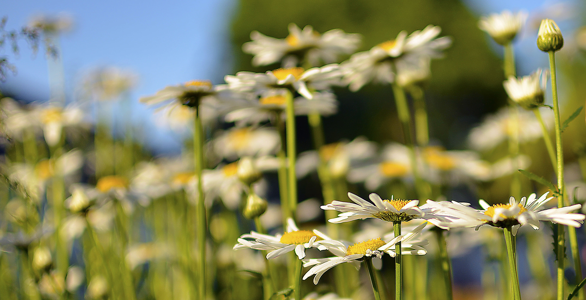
How far apart are the yellow disc floret at pixel 503,206 and the daisy in focus at pixel 384,210 in real space, point to point?
1.8 inches
How far apart are the green leaf at pixel 539,180 and the daisy flower at pixel 363,252 in real space, point to point?
2.8 inches
Camera distance of the green leaf at pixel 539,180?
7.4 inches
Tell me the distance between the camera and the daisy flower at pixel 363,252.
7.2 inches
Estimate depth: the daisy in focus at pixel 384,210.
7.0 inches
Judge whether the yellow disc floret at pixel 503,206 lies more than 17 inches away from the camera. Answer yes or no.
no
